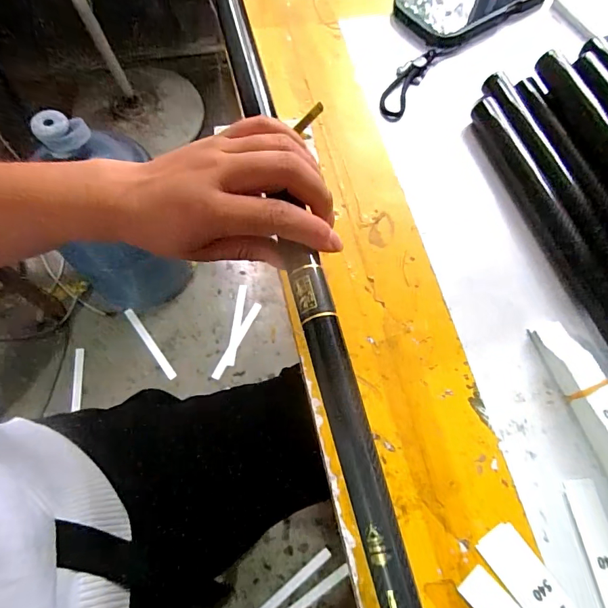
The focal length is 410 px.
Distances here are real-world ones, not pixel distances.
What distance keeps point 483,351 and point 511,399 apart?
37 mm

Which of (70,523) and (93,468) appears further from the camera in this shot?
(93,468)

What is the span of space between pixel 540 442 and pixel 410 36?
15.30 inches

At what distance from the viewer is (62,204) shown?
0.266 meters

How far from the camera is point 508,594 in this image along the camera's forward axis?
0.724 feet

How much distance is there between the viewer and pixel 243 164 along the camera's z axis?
23.0 centimetres

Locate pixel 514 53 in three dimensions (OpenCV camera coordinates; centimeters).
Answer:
(21.5, -25.1, 43.9)

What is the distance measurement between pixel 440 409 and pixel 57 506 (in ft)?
0.961

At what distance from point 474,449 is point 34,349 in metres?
1.084

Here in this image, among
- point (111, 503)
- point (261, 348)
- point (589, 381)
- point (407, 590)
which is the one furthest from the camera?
point (261, 348)

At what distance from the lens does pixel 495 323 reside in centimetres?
29.5

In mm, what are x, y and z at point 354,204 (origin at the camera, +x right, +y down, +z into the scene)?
(41, -78, 336)

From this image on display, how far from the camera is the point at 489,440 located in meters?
0.258

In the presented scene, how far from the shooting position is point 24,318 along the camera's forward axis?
1027 millimetres

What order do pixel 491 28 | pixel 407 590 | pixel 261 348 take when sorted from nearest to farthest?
pixel 407 590
pixel 491 28
pixel 261 348

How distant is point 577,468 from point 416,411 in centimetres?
10.5

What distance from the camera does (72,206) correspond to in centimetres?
26.6

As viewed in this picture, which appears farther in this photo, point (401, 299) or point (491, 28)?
point (491, 28)

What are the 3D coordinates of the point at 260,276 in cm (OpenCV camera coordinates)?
(-11.3, -6.6, 110.0)

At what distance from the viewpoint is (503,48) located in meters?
0.434

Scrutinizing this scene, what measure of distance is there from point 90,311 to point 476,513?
1.038 meters

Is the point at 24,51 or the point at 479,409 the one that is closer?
the point at 479,409

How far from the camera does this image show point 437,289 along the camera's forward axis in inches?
11.88
